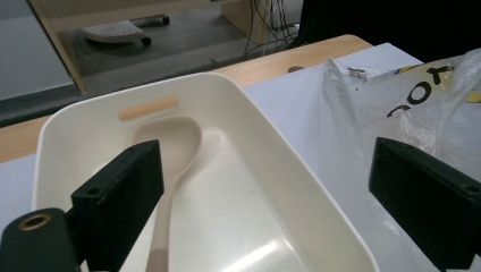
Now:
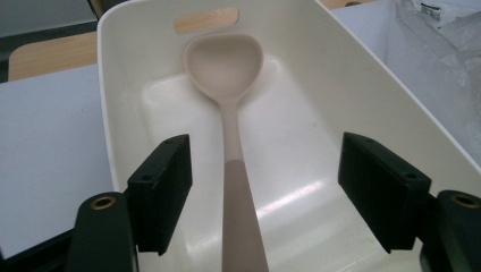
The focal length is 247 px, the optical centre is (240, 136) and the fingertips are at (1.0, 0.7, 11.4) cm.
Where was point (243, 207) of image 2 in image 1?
out of view
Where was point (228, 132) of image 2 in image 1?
[160, 216]
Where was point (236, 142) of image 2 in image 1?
[164, 229]
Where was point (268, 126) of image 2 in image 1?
[209, 198]
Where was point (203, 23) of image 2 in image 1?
[147, 109]
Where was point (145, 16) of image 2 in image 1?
[90, 112]
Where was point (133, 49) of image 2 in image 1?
[79, 140]
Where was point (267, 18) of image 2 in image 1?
[203, 100]
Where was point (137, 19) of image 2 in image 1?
[82, 116]
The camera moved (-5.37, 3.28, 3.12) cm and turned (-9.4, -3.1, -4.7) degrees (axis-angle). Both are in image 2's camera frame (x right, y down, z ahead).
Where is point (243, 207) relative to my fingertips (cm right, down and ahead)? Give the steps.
In image 1: out of view, so can't triangulate
Estimated depth: about 12.3 cm
Right of the camera = (x - centre x) * depth / focal length = (243 - 240) * 12.3 / 247 = 0.1 cm
Down from the camera = (y - centre y) * depth / focal length = (207 - 136) * 12.3 / 247 = 3.5 cm
Offset = (right, down, depth) - fingertips = (0.1, 3.5, 12.3) - (1.0, 0.7, 11.4) = (-0.9, 2.8, 0.9) cm
Between the fingers? no
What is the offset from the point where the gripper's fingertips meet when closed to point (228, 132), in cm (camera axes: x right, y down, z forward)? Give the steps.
In image 1: (160, 216)
Lens distortion: small
With the camera's turn undone = (160, 216) rotated by (9.4, 3.1, 4.7) degrees = (173, 166)
Parallax in x = 173 - 228 = -55 px
Pixels from centre = 173 - 240 = -67 px
Depth = (focal length * move right - pixels from centre * move ahead) / parallax = (247 * (-5.37) - (-67) * 3.12) / (-55) = (-1326.39 - (-209.04)) / (-55) = -1117.35 / (-55) = 20.3 cm
Right of the camera = (x - centre x) * depth / focal length = (228 - 240) * 20.3 / 247 = -1.0 cm
Down from the camera = (y - centre y) * depth / focal length = (132 - 136) * 20.3 / 247 = -0.3 cm
Offset = (right, down, depth) - fingertips = (-1.0, -0.3, 20.3) - (1.0, 0.7, 11.4) = (-2.0, -1.0, 8.9) cm
Between the fingers? no
